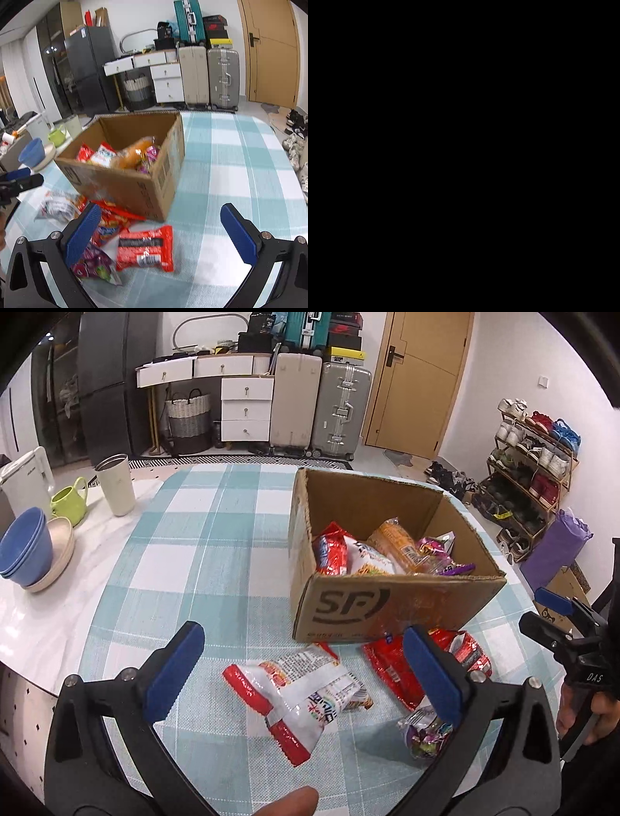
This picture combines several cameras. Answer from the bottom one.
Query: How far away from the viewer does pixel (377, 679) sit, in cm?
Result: 22.5cm
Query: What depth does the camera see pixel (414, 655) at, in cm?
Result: 9.4cm
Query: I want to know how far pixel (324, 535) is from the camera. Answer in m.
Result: 0.229m
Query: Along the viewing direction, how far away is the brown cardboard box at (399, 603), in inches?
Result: 7.5in
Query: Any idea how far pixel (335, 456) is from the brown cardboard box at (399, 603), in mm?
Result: 1943mm
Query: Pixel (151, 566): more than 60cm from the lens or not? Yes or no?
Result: No
